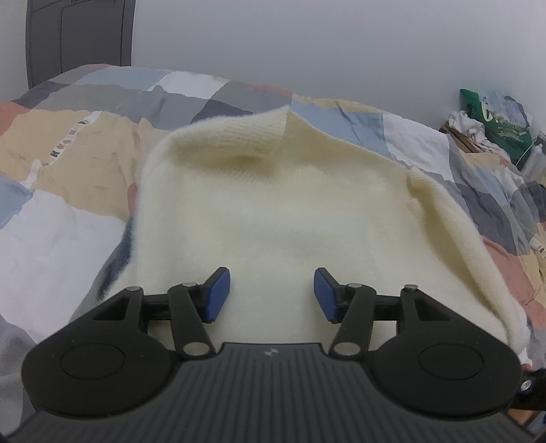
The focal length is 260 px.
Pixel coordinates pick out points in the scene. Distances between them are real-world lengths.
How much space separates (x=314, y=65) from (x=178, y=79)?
62.3cm

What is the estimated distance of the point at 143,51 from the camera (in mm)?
923

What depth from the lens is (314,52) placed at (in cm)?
90.2

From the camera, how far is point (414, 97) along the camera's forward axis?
970 millimetres

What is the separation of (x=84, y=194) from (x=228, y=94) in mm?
424

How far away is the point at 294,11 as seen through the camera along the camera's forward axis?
0.79 metres

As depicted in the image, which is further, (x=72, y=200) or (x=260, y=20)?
(x=260, y=20)

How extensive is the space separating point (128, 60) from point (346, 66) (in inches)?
40.88

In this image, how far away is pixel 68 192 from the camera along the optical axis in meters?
0.26

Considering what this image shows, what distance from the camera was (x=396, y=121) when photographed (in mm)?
476

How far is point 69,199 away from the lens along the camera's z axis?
0.820 ft

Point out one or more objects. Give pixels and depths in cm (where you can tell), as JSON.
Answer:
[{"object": "cream knitted sweater", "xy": [279, 211]}, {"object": "green bag", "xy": [492, 121]}, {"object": "patchwork bedspread", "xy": [68, 191], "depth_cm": 25.9}]

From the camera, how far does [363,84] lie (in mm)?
968

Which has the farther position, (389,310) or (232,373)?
(389,310)

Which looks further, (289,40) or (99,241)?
(289,40)

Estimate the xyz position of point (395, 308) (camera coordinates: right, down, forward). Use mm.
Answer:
(50, 37, 89)

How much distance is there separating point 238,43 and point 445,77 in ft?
3.13

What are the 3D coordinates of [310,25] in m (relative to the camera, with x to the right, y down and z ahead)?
(0.166, -0.766, 0.821)
